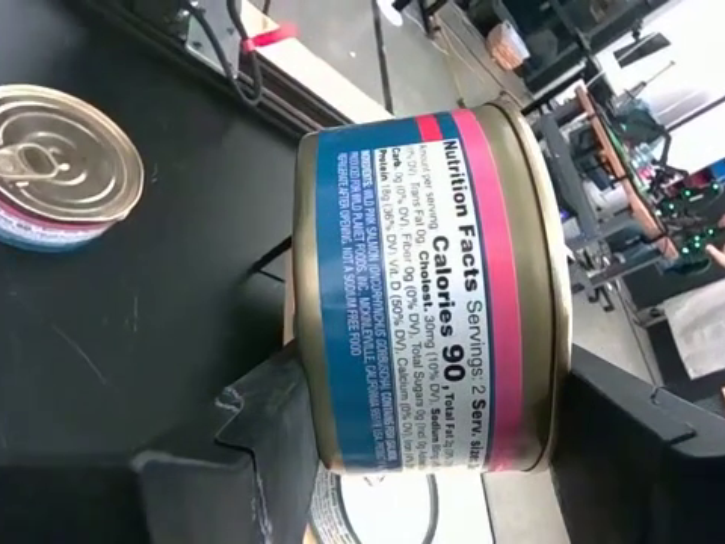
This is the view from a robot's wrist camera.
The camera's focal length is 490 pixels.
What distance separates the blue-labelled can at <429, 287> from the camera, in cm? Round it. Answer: about 8cm
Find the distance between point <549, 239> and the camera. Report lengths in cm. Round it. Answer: about 8cm
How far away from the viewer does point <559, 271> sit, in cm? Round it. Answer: about 8cm
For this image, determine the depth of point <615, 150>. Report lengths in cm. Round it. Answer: about 310cm
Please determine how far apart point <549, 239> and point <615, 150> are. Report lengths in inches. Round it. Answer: about 139in
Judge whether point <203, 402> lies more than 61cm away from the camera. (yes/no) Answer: no
